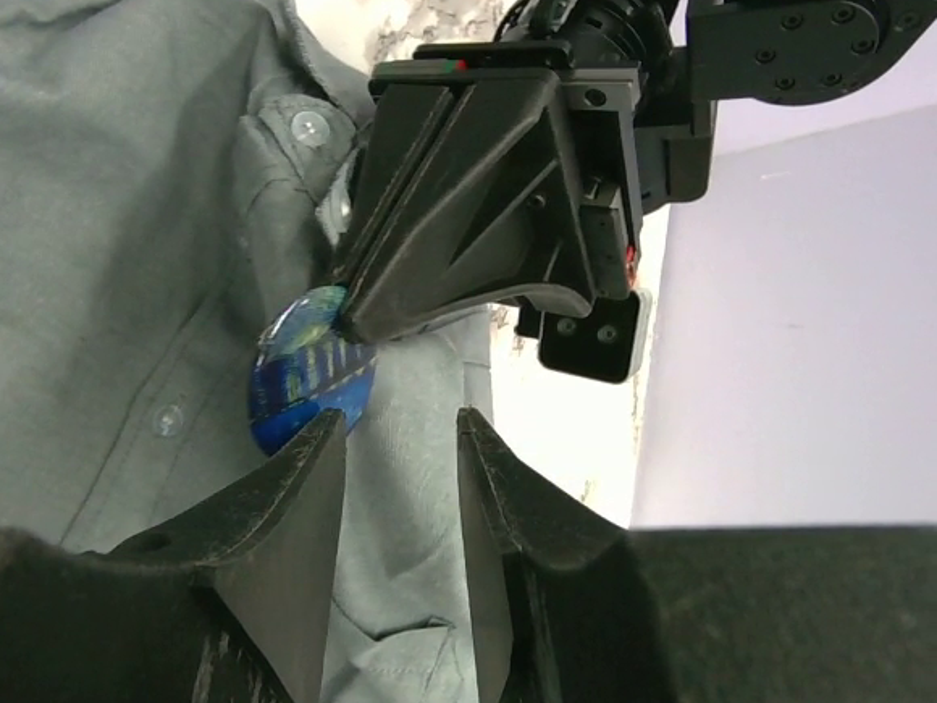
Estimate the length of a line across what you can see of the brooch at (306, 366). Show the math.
Real span ~ 3.1 cm
Opposite edges: (250, 384), (371, 347)
Span in pixels = sqrt((371 - 250)**2 + (384 - 347)**2) = 127 px
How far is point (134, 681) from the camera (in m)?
0.05
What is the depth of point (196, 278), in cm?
24.5
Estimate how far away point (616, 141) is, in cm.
18.8
